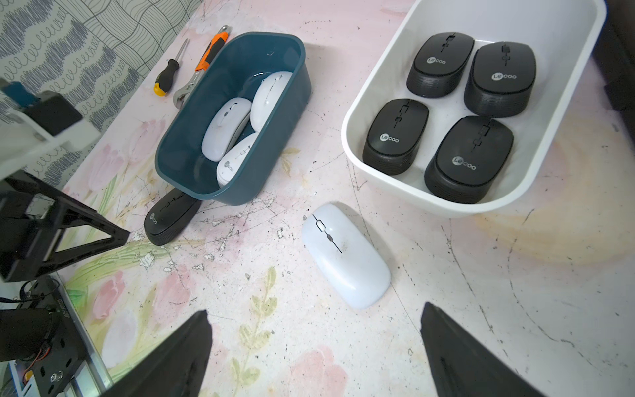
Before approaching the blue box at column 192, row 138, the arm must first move 19.5 centimeters to the left and 0.5 centimeters up.
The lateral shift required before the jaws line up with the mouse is 3.0 centimeters to the right.
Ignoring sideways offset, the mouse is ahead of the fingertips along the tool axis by 11.6 centimeters.
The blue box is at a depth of 35.2 centimeters.
